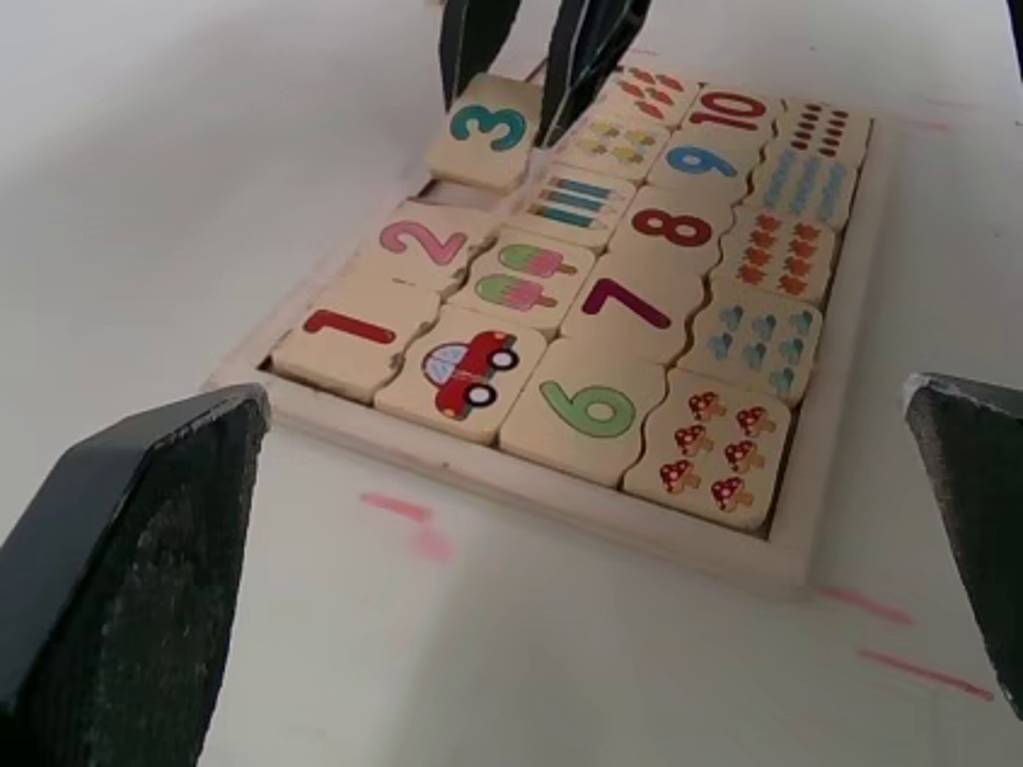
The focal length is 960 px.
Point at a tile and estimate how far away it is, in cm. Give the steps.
Pixel: (588, 398)
Endpoints: (526, 390), (639, 428)
Size in the image = sqrt((639 - 526)^2 + (428 - 390)^2) = 119 px
Real size: about 2.5 cm
Distance from the camera = focal length * real size / size in the image = 960 * 2.5 / 119 = 20.2 cm
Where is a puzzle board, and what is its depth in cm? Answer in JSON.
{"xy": [610, 349], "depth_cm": 21.9}
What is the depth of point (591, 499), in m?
0.187
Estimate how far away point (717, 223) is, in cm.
26.0
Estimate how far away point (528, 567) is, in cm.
17.6
